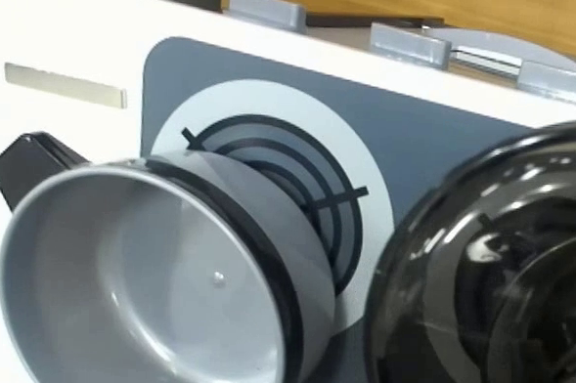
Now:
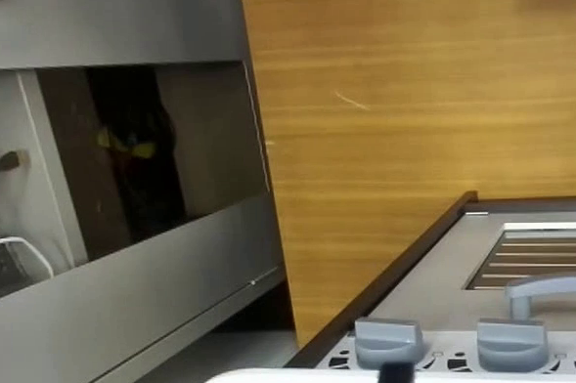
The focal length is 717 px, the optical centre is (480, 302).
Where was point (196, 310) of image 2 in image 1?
hidden
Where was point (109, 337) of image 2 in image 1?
out of view
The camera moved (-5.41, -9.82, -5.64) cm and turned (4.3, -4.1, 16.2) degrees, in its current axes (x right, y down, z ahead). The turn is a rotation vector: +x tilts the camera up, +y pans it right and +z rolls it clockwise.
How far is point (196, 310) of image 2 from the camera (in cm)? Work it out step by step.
In image 1: hidden, so can't triangulate
Depth ~ 88.8 cm
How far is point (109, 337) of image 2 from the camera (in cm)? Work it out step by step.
In image 1: out of view, so can't triangulate
Depth ~ 74.1 cm
